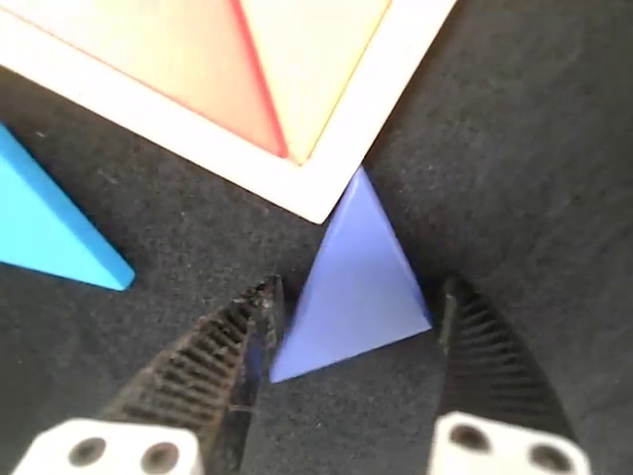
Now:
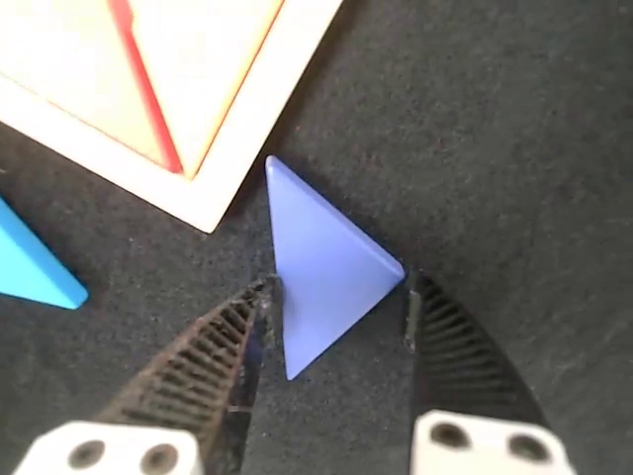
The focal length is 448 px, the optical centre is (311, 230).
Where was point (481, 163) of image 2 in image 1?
[592, 130]
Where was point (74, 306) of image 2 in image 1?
[121, 287]
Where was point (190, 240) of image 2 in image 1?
[249, 216]
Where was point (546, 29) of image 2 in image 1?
out of view
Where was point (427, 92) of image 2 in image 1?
[538, 44]
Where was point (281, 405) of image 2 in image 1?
[338, 396]
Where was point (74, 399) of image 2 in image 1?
[116, 385]
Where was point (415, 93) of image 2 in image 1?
[524, 45]
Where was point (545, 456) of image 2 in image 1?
on the gripper
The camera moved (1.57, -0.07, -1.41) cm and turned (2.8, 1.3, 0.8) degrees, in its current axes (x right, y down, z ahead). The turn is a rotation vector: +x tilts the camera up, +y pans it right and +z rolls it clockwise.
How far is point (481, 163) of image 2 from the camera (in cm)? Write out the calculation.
In image 1: (592, 130)
Lens distortion: small
With the camera's turn undone = (592, 130) rotated by (-2.8, -1.3, -0.8) degrees = (574, 150)
Disparity in x = 574 - 481 = 93 px
Pixels from centre = 574 - 311 = 263 px
Depth = (focal length · move right - pixels from centre · move ahead) / disparity = (448 · 1.57 - 263 · (-1.41)) / 93 = (703.36 - (-370.83)) / 93 = 1074.19 / 93 = 11.6 cm
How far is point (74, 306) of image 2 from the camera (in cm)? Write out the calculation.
In image 1: (121, 287)
Lens distortion: small
With the camera's turn undone = (121, 287) rotated by (-2.8, -1.3, -0.8) degrees = (108, 313)
Disparity in x = 108 - 74 = 34 px
Pixels from centre = 108 - 311 = -203 px
Depth = (focal length · move right - pixels from centre · move ahead) / disparity = (448 · 1.57 - (-203) · (-1.41)) / 34 = (703.36 - 286.23) / 34 = 417.13 / 34 = 12.3 cm
